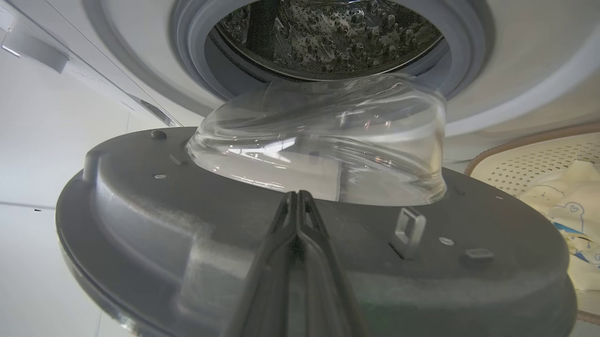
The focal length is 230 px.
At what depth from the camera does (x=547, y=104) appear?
0.239 metres

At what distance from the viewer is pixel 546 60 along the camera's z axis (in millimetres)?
180

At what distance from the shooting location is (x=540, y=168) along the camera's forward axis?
1.212 ft

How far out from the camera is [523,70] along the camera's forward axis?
20.0 cm

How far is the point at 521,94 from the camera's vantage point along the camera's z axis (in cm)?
23.8

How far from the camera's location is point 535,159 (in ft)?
1.177

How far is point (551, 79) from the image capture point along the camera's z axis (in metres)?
0.201

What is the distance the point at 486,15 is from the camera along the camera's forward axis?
0.148 meters

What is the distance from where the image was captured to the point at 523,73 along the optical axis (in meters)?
0.204
